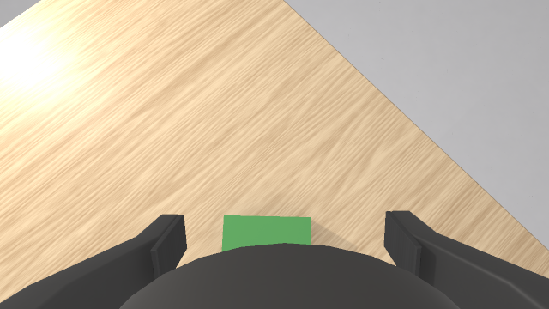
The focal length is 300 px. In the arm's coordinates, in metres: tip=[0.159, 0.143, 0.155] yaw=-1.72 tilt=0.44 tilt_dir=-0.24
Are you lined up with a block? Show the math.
Block: pixel (264, 231)
Going straight down, the gripper lands at: (278, 226)
Gap right in the picture ~ -0.011 m
Gap up in the picture ~ -0.005 m
Picture right, in the arm's axes = (cos(yaw), sin(yaw)) = (cos(-1.72), sin(-1.72)) = (-0.149, -0.989)
Picture up, in the arm's axes = (-sin(yaw), cos(yaw)) = (0.989, -0.149)
Move = gap right * picture right + gap up * picture up = -0.011 * (-0.149, -0.989) + (-0.005) * (0.989, -0.149) = (-0.003, 0.012) m
Target = tip + move = (0.159, 0.143) + (-0.003, 0.012) = (0.156, 0.155) m
Distance to move = sqrt((-0.003)**2 + 0.012**2) = 0.012 m
Lined up (within 0.02 m)? 0.012 < 0.02, so yes
